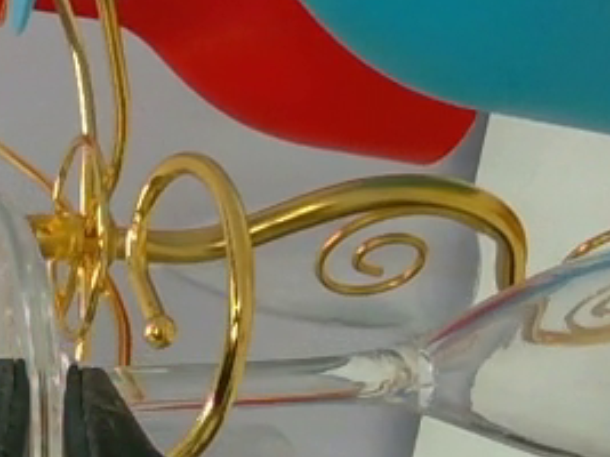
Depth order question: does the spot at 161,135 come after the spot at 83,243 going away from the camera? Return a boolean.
true

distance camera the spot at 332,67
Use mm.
331 mm

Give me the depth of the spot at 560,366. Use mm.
201 mm

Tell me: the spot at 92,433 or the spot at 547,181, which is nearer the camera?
the spot at 92,433

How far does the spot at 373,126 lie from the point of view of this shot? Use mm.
348 mm

